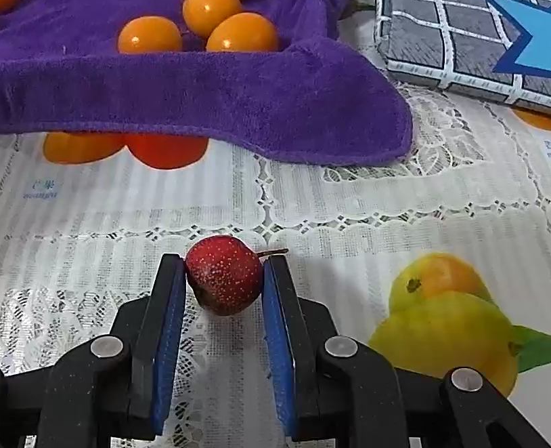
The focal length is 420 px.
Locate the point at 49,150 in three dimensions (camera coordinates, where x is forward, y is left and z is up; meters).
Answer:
(0.176, 0.108, 0.033)

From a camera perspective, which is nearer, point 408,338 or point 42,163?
point 408,338

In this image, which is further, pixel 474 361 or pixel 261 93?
pixel 261 93

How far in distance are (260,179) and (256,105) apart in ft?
0.10

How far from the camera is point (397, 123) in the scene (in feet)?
0.55

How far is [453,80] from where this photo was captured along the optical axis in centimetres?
18.8

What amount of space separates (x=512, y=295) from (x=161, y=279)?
123 mm

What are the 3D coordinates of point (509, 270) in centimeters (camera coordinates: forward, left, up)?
(14.2, -9.0, -2.1)

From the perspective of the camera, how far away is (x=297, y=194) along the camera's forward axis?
0.16 metres

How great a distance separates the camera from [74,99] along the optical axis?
0.17m

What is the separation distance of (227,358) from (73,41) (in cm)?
21.6

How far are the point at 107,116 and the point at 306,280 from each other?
11.5cm

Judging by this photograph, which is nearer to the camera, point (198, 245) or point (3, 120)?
point (198, 245)

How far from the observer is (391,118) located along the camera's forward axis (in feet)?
0.54

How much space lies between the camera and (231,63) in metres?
0.15

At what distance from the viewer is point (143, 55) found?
15.7cm

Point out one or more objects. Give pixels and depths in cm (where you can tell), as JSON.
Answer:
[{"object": "fruit-print lace tablecloth", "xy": [418, 174]}, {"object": "small red speckled fruit", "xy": [224, 284], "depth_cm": 11.3}, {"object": "blue star", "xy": [530, 11], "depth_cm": 22.1}]

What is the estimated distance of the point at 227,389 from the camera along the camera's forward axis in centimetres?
11.9
